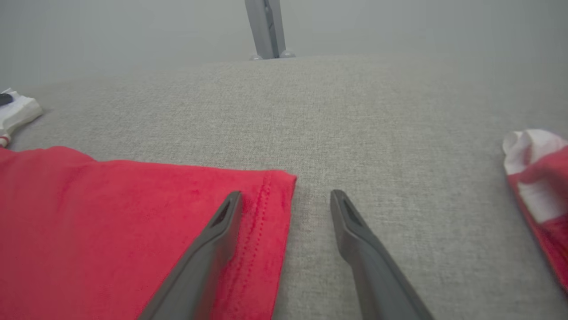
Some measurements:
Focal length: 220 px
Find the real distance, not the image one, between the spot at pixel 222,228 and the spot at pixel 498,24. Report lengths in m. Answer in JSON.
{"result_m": 0.61}

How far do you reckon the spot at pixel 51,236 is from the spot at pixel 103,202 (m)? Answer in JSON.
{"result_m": 0.03}

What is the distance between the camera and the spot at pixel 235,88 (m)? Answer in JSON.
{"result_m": 0.20}

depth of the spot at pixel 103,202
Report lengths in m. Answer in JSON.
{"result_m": 0.12}

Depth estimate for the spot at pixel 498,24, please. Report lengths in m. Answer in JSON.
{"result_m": 0.39}

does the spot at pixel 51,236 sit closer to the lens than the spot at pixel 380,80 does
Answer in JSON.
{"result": true}

